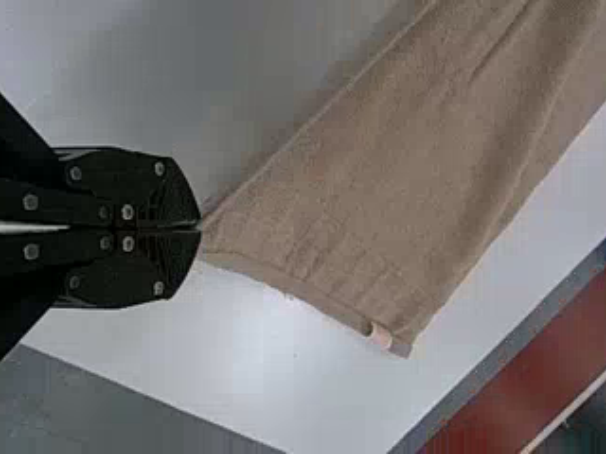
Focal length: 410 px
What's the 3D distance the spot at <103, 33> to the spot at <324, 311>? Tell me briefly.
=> It's about 25.6cm.
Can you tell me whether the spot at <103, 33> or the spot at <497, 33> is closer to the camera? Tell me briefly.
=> The nearer one is the spot at <103, 33>.
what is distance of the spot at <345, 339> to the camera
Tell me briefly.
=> Its depth is about 38.8cm.
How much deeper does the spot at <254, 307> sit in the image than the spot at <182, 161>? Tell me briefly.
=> Roughly 5.4cm farther from the camera.
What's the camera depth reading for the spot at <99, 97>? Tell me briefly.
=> I'd estimate 26.1cm.
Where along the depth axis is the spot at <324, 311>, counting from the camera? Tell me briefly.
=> About 35.9cm from the camera.
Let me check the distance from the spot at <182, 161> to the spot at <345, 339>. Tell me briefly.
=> Around 21.9cm, point to point.
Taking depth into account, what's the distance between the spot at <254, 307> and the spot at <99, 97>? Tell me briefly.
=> Close to 18.6cm.
